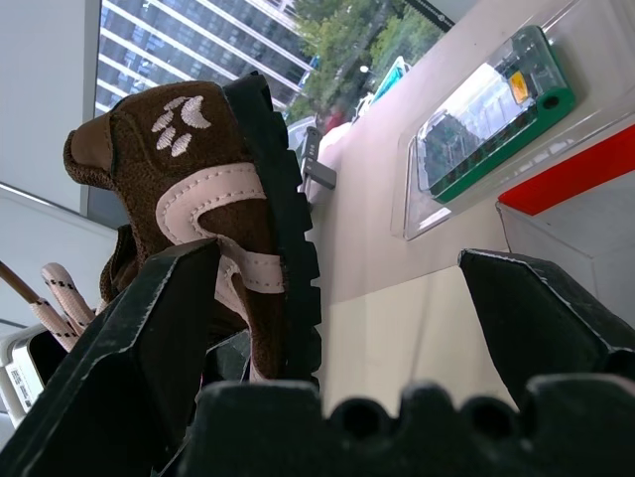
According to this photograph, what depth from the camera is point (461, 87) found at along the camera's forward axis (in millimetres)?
412

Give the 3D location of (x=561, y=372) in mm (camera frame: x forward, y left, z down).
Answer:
(66, -42, 23)

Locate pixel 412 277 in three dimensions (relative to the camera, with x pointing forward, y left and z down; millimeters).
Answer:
(381, -97, 38)

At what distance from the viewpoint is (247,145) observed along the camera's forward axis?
0.352 ft

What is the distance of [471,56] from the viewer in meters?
0.438

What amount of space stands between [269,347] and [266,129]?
6.2cm

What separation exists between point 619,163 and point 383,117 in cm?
44.8

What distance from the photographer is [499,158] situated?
1.065 ft

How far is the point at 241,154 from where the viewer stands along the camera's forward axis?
107 millimetres

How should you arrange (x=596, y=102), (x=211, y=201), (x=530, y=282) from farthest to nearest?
(x=596, y=102)
(x=211, y=201)
(x=530, y=282)

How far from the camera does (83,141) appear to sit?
11.2cm

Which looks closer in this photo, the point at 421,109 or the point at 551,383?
the point at 551,383

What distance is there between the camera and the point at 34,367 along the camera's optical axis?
0.508 feet

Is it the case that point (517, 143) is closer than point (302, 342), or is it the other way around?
point (302, 342)

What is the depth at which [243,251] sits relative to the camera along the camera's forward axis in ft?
0.356

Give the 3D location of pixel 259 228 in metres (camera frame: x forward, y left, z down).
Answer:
(0.109, 0.015, -0.003)

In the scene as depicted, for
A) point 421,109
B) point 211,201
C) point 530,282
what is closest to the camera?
point 530,282

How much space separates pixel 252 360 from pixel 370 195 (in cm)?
43.2

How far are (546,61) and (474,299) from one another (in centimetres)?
30.7

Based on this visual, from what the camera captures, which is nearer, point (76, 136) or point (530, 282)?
point (530, 282)

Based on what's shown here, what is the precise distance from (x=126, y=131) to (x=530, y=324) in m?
0.109

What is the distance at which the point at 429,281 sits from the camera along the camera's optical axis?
0.357 m
